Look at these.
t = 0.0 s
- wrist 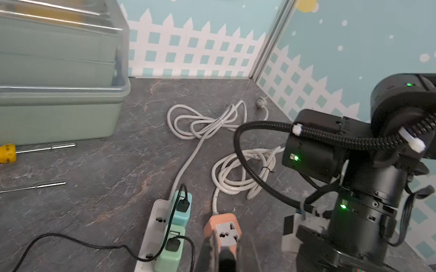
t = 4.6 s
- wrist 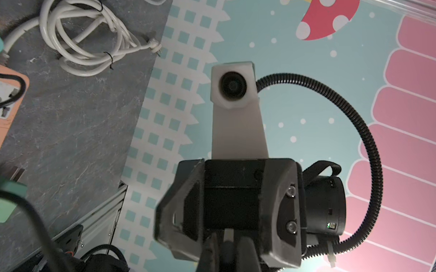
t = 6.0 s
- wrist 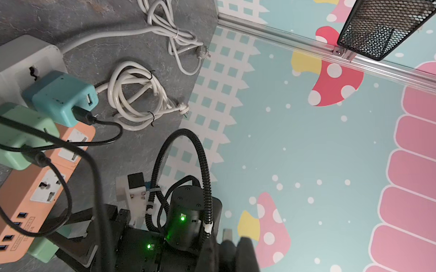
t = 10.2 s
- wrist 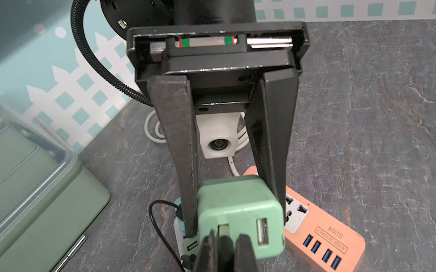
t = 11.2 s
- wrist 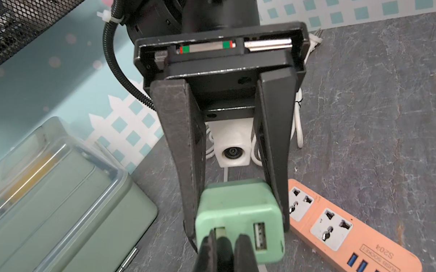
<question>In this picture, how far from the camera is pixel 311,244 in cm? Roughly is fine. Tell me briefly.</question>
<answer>Estimated at 28 cm.</answer>
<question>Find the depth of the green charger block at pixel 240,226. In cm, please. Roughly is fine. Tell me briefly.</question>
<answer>About 11 cm.</answer>
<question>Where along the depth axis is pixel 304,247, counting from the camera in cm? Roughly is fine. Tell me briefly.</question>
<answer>About 30 cm.</answer>
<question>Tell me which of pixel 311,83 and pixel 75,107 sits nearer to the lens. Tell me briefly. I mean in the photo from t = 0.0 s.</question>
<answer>Pixel 75,107.</answer>
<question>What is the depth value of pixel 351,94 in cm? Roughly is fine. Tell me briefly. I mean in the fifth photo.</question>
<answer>About 41 cm.</answer>
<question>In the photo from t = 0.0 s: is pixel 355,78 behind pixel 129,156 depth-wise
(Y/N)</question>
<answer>Y</answer>
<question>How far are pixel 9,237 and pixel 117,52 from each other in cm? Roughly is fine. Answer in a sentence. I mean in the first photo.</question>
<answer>It comes to 26 cm.</answer>
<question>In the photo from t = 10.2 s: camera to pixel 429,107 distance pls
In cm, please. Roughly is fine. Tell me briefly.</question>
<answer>Estimated at 33 cm.</answer>
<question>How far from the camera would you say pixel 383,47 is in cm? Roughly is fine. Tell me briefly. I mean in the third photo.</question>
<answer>Depth: 40 cm.</answer>
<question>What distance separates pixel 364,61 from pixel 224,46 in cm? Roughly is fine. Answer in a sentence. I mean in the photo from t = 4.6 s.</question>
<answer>That's roughly 40 cm.</answer>
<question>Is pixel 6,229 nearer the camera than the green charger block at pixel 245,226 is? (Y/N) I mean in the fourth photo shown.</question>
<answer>N</answer>
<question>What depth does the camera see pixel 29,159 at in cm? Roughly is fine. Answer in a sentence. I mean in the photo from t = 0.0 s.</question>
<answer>It's about 39 cm away.</answer>
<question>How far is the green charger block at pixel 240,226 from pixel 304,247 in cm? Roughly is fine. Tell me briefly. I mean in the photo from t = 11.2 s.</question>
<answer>23 cm</answer>
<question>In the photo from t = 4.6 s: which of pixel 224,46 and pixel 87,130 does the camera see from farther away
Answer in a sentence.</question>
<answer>Pixel 224,46 is more distant.</answer>
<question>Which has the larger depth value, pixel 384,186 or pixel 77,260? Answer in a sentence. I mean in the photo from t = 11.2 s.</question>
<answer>My answer is pixel 77,260.</answer>
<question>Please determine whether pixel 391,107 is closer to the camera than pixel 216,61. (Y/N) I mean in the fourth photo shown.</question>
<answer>N</answer>
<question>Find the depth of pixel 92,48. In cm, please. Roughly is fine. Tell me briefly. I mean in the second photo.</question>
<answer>Estimated at 39 cm.</answer>
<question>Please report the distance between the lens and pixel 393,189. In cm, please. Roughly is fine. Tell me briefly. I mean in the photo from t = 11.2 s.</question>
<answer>Somewhere near 28 cm.</answer>
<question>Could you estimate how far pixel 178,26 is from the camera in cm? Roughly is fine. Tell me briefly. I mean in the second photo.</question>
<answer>Looks like 71 cm.</answer>
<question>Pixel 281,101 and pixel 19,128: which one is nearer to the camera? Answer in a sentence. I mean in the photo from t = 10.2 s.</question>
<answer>The closer one is pixel 281,101.</answer>
